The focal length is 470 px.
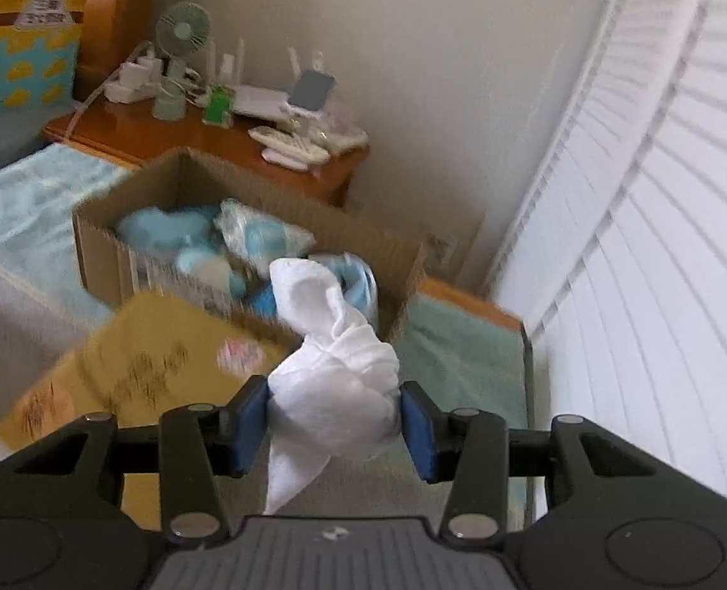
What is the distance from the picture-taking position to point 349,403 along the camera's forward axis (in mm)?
122

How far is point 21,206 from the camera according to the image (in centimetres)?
35.4

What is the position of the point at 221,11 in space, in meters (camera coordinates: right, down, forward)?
(-0.293, -0.602, 0.838)

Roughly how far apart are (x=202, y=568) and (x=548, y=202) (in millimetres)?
772

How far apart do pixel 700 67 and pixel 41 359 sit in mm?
495

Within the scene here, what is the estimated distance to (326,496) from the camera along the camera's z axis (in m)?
0.243

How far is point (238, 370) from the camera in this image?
0.730 ft

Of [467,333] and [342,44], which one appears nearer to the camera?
[467,333]

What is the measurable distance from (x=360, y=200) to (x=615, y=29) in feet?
2.070

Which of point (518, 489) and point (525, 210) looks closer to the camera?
point (518, 489)

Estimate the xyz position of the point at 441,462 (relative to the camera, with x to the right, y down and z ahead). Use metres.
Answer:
(0.016, 0.034, 0.092)

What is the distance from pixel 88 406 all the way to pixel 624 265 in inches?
13.42

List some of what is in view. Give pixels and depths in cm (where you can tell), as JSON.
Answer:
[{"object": "wooden nightstand", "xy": [200, 144]}, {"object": "open cardboard box", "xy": [111, 251], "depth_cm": 26.6}, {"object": "knotted white cloth", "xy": [336, 378], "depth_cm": 12.4}, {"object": "gold lidded box", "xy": [130, 359], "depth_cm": 20.4}]

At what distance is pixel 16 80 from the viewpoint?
633mm

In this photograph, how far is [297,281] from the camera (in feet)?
0.482

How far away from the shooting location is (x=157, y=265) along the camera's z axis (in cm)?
25.9

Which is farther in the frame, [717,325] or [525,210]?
[525,210]

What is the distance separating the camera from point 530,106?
31.92 inches
